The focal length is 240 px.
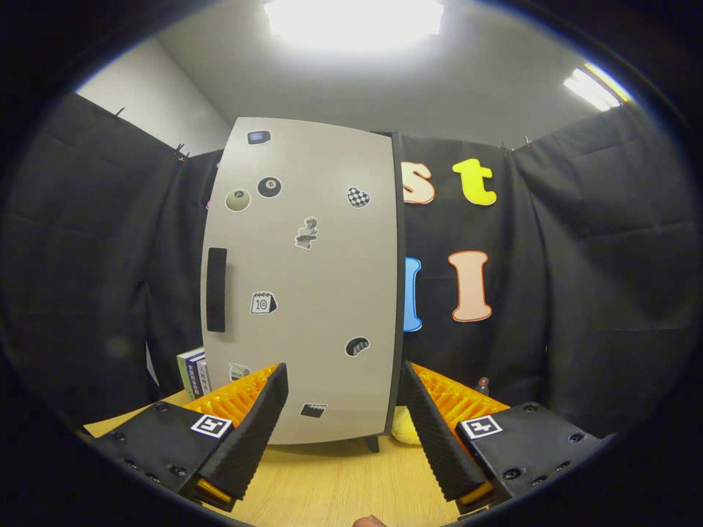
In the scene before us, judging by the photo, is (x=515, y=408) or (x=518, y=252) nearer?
(x=515, y=408)

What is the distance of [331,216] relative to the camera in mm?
337

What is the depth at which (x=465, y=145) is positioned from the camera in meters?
0.919

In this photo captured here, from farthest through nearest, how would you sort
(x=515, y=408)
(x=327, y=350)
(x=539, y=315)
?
(x=539, y=315), (x=327, y=350), (x=515, y=408)

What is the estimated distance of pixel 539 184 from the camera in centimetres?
72.7

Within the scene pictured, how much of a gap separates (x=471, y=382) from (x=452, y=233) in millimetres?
676

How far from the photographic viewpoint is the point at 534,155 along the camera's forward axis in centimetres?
73.6

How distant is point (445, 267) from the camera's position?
2.766 feet

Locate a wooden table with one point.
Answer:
(331,483)

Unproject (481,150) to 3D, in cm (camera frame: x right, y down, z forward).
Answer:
(61.3, -62.5, 89.8)

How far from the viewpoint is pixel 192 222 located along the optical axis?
34.88 inches

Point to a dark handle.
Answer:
[216, 290]

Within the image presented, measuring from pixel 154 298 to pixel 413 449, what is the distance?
1138 mm

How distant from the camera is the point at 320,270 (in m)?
0.325

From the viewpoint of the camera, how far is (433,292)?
83.5 centimetres

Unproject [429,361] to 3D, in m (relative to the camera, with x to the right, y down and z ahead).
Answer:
(0.292, 0.418, 0.791)

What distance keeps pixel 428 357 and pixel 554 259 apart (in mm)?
659

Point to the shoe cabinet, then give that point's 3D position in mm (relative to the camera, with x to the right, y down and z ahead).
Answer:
(305, 282), at (-61, 28, 317)

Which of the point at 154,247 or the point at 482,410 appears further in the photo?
the point at 154,247

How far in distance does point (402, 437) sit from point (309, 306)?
486 millimetres
